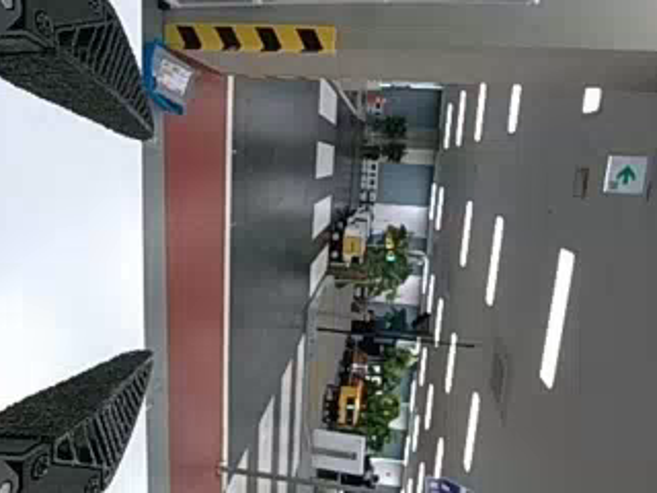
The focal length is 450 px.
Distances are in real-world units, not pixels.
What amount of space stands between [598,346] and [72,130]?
3687 millimetres

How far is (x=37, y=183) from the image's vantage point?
1.188ft

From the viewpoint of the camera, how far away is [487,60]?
203.8cm

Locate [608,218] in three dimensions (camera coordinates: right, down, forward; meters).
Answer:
(2.038, -0.202, 3.220)

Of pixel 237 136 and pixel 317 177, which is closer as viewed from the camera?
pixel 237 136

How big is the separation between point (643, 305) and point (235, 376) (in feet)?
9.525

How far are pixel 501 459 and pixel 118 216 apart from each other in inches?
231.72

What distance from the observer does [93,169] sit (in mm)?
428

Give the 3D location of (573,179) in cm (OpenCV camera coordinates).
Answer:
(215.2, -58.6, 388.7)

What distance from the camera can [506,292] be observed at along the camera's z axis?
568.3cm

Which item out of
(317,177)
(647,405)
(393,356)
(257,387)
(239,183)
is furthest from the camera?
(393,356)

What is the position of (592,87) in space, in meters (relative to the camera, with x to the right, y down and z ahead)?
(1.474, -0.890, 2.466)

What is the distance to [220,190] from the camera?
293.9 centimetres

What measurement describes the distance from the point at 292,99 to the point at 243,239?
6.725 feet

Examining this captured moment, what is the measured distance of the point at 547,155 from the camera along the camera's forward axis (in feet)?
15.061

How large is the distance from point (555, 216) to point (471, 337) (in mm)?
3568

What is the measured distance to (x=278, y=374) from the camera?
5128 millimetres

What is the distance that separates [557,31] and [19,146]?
2.028 meters

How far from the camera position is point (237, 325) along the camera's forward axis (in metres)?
3.508

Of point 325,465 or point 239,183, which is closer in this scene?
point 239,183

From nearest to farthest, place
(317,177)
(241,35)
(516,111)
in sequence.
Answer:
(241,35), (516,111), (317,177)

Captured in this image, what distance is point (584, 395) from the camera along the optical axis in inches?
133.39

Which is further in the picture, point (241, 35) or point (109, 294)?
point (241, 35)
